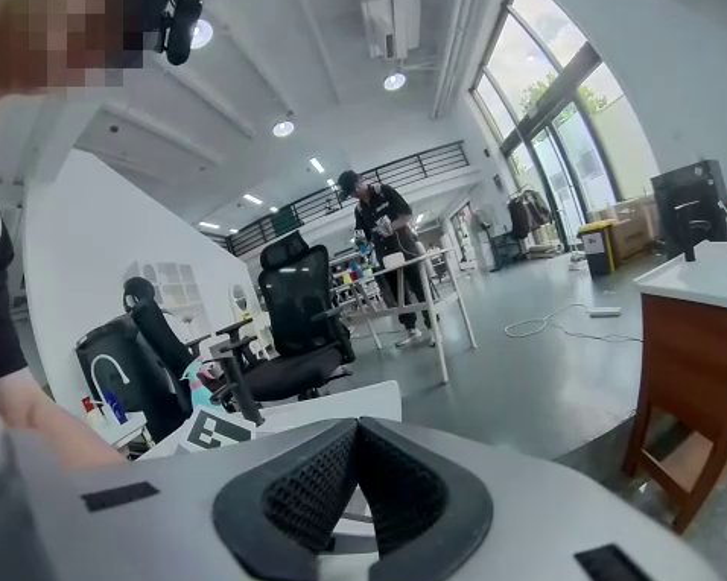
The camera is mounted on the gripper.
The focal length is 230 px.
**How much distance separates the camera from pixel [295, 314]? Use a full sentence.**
From where the picture was taken, pixel [295, 314] is about 1.339 meters away.

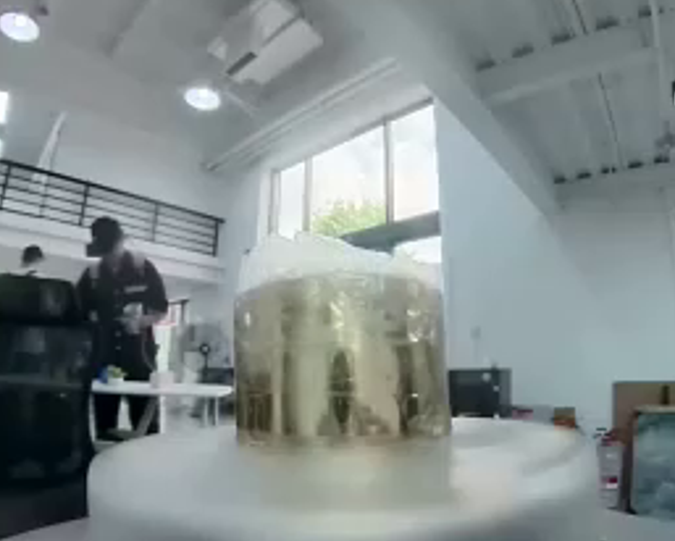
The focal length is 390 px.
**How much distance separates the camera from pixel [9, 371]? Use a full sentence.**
From where the picture was taken, pixel [9, 371] is about 1.089 meters away.

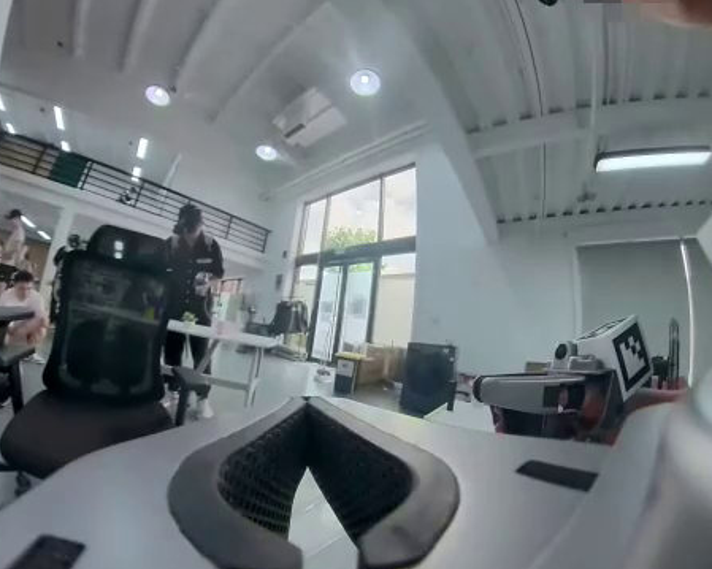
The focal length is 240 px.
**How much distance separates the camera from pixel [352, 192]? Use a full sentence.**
From where the picture was taken, pixel [352, 192] is about 5.660 meters away.

